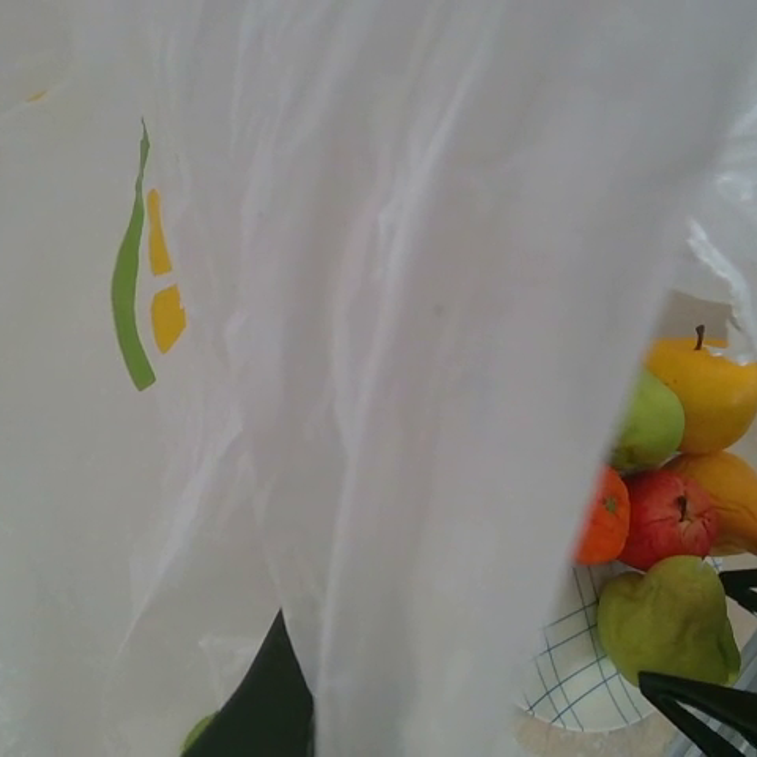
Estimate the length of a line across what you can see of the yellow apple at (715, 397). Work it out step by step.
Actual span ≈ 7.0 cm
Endpoints: (689, 336), (735, 442)
Span in the image = √((735 - 689)² + (442 - 336)²) = 116 px
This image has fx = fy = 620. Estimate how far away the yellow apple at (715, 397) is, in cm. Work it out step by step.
Depth = focal length × actual span / span in the image = 620 × 7.0 / 116 = 37.4 cm
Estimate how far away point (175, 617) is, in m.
0.271
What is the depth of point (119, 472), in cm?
27.7
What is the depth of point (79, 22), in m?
0.305
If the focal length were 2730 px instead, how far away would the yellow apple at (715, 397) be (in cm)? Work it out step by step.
Depth = focal length × actual span / span in the image = 2730 × 7.0 / 116 = 164.7 cm
